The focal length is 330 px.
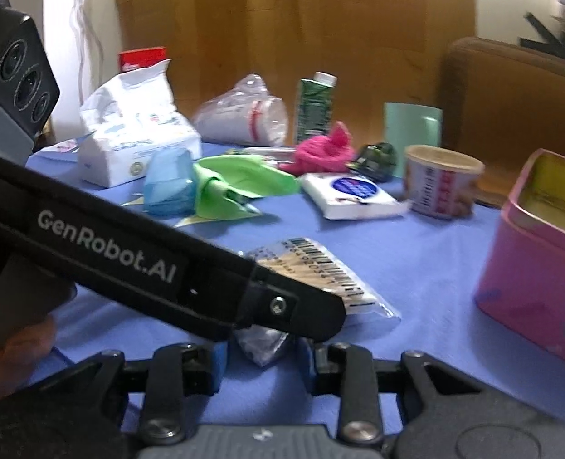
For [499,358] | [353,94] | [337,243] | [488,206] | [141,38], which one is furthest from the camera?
[141,38]

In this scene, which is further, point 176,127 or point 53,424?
point 176,127

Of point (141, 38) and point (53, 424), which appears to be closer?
point (53, 424)

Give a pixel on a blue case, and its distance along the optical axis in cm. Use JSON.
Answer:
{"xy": [172, 182], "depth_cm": 27.9}

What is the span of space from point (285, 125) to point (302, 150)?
0.23m

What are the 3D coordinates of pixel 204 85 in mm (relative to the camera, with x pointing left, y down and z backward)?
(155, -299, -641)

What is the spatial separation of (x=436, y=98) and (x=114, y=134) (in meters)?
0.47

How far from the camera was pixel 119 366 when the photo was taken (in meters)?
0.07

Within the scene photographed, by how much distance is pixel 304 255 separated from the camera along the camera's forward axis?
0.18m

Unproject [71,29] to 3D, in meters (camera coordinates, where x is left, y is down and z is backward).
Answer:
(0.532, -0.537, -0.641)

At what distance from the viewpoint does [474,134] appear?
0.45 meters

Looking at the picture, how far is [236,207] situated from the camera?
0.27 meters

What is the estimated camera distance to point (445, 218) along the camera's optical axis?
0.947ft

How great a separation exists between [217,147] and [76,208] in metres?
0.49

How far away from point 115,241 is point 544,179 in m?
0.47

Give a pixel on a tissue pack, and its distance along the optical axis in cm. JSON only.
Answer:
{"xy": [133, 137], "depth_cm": 36.4}

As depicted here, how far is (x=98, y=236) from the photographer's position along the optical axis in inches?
2.31

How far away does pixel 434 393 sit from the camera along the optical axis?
66 mm

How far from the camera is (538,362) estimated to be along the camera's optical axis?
5.43 inches
